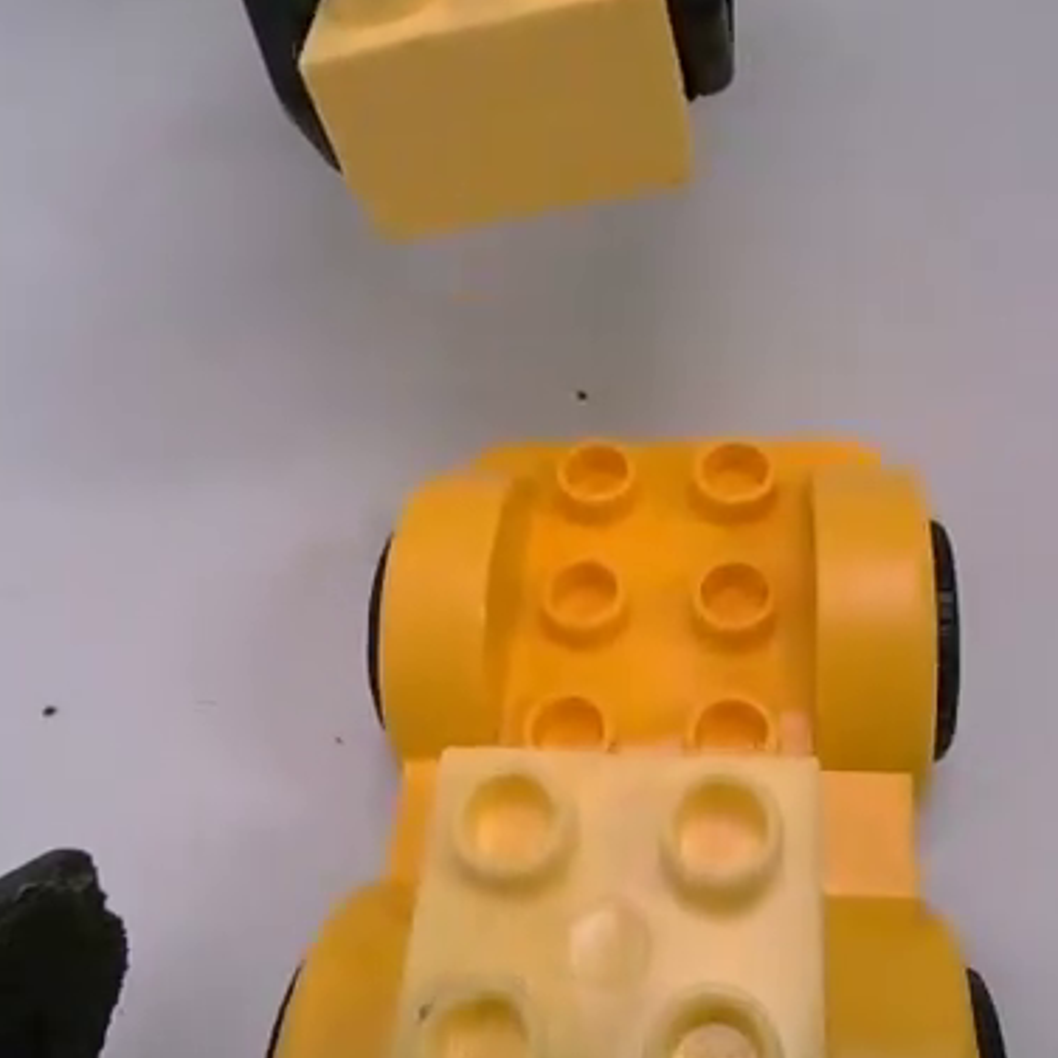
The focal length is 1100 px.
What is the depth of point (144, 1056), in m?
0.12
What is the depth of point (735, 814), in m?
0.09
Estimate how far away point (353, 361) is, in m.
0.18
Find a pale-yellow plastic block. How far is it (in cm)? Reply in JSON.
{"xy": [614, 966], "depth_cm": 8.0}
